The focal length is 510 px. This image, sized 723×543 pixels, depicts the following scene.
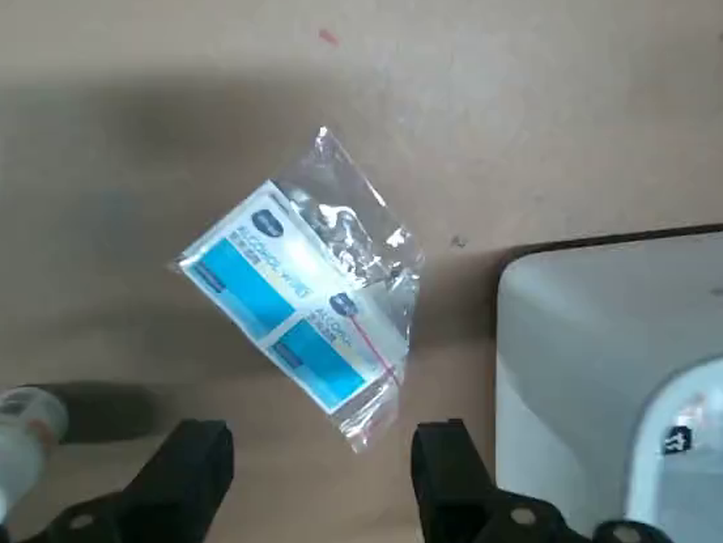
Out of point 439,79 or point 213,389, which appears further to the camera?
point 213,389

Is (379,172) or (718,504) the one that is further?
(718,504)

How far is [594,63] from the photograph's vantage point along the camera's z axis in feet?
0.705

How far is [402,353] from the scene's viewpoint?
24.6cm

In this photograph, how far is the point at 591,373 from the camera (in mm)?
154

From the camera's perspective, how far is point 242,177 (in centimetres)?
21.2

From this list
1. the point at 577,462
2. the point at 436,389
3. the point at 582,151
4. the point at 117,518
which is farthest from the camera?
the point at 436,389

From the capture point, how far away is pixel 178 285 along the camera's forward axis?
0.223m

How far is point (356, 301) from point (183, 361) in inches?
3.35

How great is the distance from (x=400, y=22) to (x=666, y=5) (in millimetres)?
112

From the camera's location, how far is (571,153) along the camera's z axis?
226 millimetres

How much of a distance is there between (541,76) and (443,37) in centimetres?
4.5

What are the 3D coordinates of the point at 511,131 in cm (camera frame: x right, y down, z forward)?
(6.5, -6.1, 22.0)

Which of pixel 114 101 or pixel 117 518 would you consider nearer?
pixel 117 518

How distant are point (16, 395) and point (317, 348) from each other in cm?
13.5

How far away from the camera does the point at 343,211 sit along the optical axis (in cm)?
22.1

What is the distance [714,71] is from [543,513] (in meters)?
0.219

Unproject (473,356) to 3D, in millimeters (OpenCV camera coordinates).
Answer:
(56, 42, 251)

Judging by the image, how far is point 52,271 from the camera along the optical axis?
21.4 centimetres

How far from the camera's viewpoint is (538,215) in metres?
0.233

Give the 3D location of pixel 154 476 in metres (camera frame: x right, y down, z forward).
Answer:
(-0.045, 0.045, 0.108)

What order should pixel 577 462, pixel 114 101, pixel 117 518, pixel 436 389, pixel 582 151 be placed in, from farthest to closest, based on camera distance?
pixel 436 389 → pixel 582 151 → pixel 114 101 → pixel 577 462 → pixel 117 518
